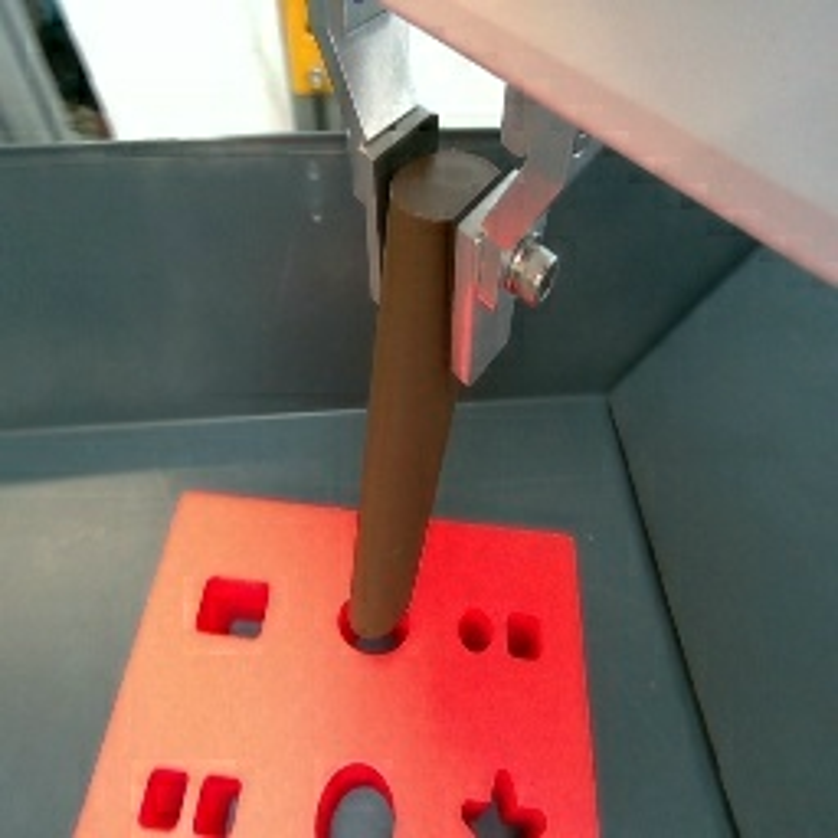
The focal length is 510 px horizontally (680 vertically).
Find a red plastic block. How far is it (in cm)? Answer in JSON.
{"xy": [247, 708], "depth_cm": 24.7}
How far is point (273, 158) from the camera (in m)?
0.307
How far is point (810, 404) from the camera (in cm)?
28.9
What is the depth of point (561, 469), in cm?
37.1
